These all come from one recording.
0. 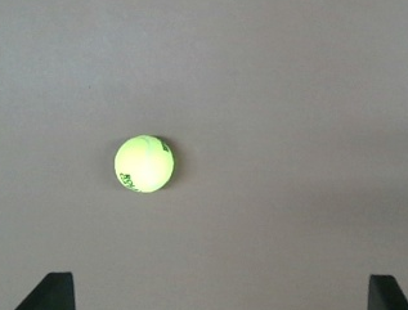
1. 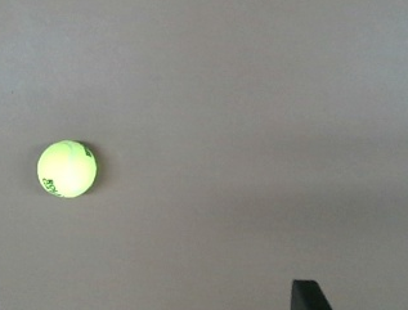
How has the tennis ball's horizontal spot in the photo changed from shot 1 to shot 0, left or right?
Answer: right
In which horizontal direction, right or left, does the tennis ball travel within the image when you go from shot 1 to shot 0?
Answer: right
